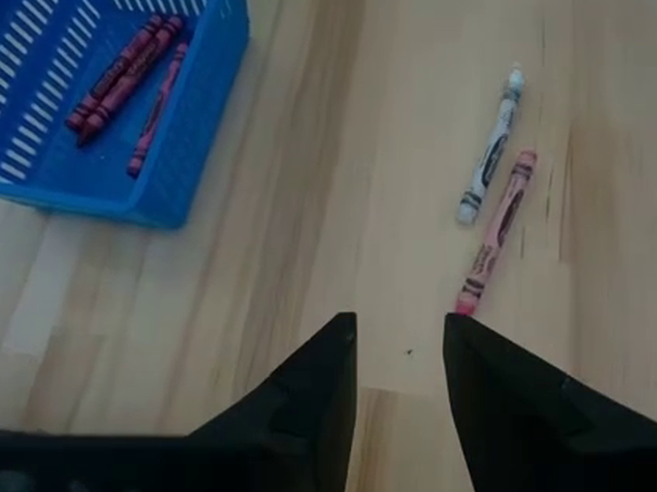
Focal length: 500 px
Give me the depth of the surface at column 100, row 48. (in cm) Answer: 29.5
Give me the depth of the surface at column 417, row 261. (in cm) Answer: 22.5
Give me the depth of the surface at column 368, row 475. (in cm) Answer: 19.7
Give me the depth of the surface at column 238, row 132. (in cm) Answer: 26.5
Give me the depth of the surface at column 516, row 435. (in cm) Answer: 6.9
